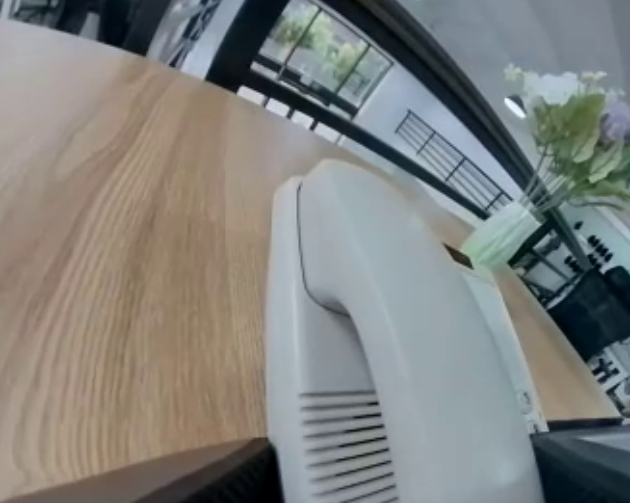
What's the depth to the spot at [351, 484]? 73 mm
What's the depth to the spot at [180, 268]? 155 mm
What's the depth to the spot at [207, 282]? 157 mm
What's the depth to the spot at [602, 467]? 38 mm
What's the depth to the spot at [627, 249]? 3299 mm
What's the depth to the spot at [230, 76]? 487 mm
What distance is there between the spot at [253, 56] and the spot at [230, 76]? 49 mm
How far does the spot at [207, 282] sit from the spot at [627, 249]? 6297 mm
